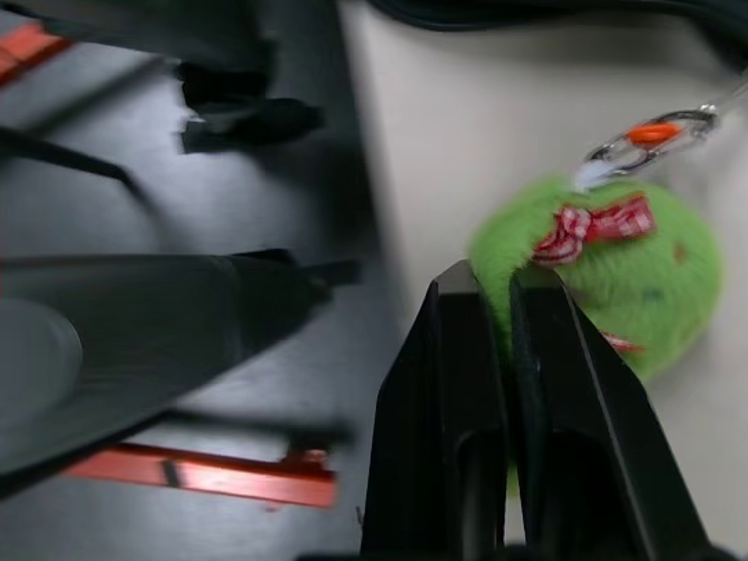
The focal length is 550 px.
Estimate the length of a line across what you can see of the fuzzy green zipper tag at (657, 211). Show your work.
True size ≈ 3.8 cm
Opposite edges: (615, 138), (713, 307)
Size in pixels = sqrt((713 - 615)^2 + (307 - 138)^2) = 195 px
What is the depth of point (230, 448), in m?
0.761
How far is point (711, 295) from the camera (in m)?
0.100
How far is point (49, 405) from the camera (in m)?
0.203
